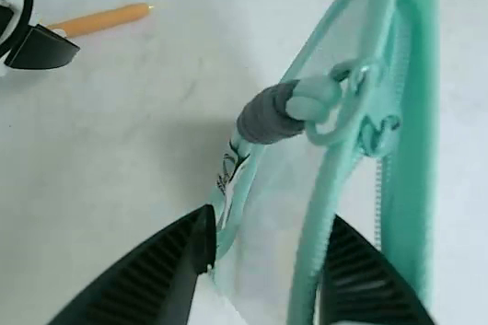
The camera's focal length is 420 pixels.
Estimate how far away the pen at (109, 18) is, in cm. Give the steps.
Physical size ≈ 6.8 cm
Opposite edges: (62, 31), (152, 8)
Size in the image = √((152 − 62)² + (31 − 8)²) = 93 px
Distance = focal length × physical size / size in the image = 420 × 6.8 / 93 = 30.7 cm
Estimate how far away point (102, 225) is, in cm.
29.9
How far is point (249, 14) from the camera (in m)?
0.34
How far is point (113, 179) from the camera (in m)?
0.30
